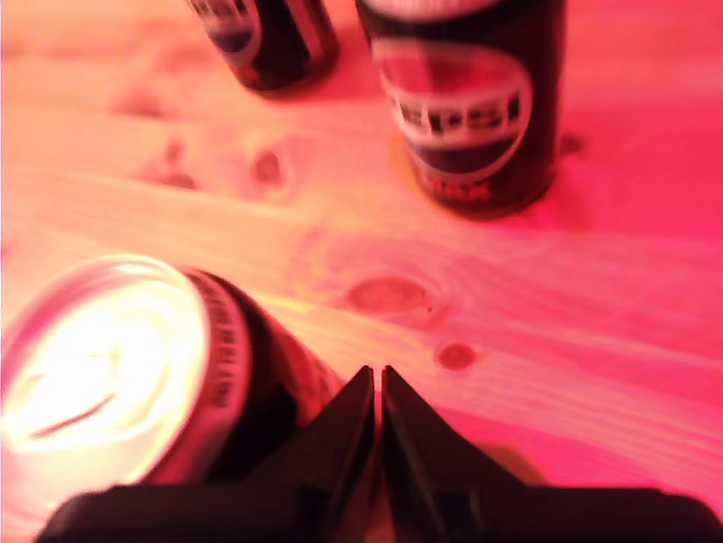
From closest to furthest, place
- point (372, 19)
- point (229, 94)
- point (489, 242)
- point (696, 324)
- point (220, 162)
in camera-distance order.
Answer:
point (372, 19), point (696, 324), point (489, 242), point (220, 162), point (229, 94)

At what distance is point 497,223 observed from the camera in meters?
0.222

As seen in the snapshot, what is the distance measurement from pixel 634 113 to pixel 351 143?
0.134 meters

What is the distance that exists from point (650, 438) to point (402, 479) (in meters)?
0.112

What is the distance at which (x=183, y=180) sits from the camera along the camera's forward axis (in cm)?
29.5

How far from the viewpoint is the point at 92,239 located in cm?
29.2

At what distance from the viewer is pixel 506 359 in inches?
7.61

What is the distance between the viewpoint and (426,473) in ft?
0.266

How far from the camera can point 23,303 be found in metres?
0.283

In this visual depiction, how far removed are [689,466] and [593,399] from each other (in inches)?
1.31

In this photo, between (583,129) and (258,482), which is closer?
(258,482)

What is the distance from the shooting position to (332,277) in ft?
0.766

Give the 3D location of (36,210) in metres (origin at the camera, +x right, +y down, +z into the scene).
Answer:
(-0.207, -0.039, 0.319)

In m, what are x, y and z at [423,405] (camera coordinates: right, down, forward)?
(0.011, 0.027, 0.107)

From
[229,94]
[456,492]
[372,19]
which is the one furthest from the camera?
[229,94]

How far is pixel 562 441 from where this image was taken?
17.5cm

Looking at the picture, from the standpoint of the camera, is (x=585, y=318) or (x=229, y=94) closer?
(x=585, y=318)

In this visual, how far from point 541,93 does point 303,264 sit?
12.7 cm

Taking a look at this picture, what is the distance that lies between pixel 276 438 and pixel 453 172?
0.131m

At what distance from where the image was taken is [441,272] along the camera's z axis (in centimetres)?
21.9

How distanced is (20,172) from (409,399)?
1.155ft

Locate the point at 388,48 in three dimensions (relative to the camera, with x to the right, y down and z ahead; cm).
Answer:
(0.6, -7.0, 15.9)
